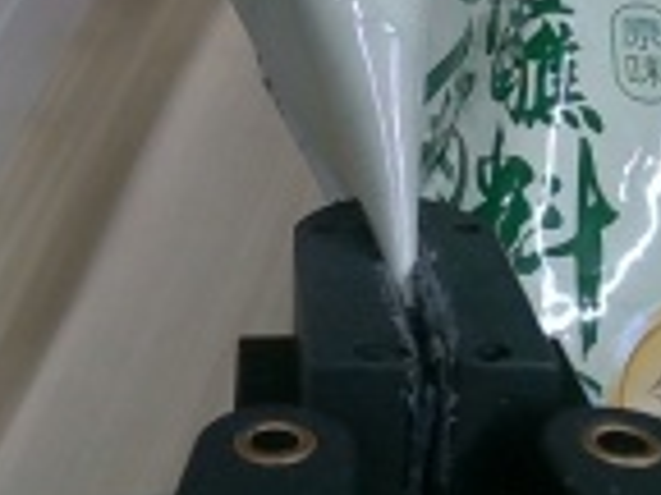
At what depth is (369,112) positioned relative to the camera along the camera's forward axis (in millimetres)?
92

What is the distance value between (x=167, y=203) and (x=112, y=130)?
0.024 meters

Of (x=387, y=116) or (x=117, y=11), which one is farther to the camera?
(x=117, y=11)

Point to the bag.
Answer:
[520, 84]

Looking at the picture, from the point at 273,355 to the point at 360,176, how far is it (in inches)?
0.75

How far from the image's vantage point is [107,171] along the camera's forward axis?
22.5cm

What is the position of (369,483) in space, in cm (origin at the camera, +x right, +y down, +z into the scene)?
(0.3, 1.9, 8.0)

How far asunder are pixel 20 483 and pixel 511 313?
0.436 ft

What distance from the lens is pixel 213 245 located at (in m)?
0.219

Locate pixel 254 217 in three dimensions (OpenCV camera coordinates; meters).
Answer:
(-0.017, -0.007, 0.224)

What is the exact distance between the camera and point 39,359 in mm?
201

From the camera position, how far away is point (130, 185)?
0.224m

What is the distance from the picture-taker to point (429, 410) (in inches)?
3.23

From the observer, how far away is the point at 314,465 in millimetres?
69

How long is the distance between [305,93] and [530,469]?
44mm

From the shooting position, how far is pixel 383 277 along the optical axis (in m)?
0.091
